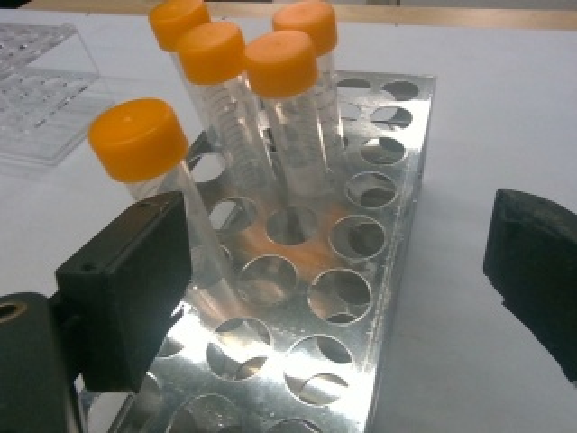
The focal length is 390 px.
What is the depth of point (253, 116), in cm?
13.8
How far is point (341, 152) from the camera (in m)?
0.163
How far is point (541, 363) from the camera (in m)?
0.177
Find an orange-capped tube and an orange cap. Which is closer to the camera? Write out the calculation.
Orange-capped tube: at (170, 22), depth ≈ 13.2 cm
Orange cap: at (136, 138), depth ≈ 8.5 cm
Comparison: 8.5 < 13.2
Closer to the camera: orange cap
